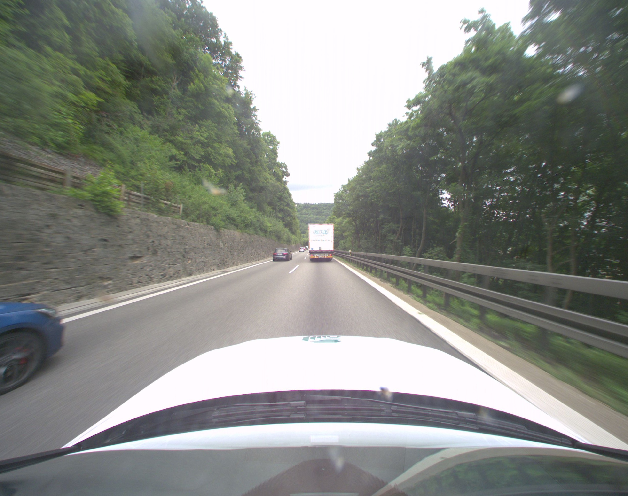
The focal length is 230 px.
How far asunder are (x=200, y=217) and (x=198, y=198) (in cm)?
129

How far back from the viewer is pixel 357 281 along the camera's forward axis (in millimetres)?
10072

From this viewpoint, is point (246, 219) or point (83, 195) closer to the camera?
point (83, 195)

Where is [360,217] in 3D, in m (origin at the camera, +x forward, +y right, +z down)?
(43.20, 7.78, -5.21)

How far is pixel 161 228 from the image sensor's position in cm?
1096

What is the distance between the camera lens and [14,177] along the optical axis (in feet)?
21.2

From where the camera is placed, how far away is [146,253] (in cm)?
958

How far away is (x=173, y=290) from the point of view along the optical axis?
8.57m

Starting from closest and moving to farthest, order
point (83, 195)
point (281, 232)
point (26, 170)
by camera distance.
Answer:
1. point (26, 170)
2. point (83, 195)
3. point (281, 232)

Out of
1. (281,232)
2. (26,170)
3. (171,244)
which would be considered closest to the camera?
(26,170)

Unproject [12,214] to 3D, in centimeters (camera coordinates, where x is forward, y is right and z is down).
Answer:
(561, -730, -76)

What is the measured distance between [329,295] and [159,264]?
767 centimetres

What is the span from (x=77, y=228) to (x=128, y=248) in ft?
5.90

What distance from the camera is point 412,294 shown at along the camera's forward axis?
313 inches

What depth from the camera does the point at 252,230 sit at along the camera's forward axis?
27359mm

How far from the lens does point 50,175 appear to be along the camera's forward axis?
24.2 ft

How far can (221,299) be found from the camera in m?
6.88

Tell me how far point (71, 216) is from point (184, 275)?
541 centimetres

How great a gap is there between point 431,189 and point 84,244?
19.5 metres

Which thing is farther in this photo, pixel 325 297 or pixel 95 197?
pixel 95 197

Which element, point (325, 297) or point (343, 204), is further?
point (343, 204)

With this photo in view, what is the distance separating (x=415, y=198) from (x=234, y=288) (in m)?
17.2

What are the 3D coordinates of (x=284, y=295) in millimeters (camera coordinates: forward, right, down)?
(7348, -1053, 1518)
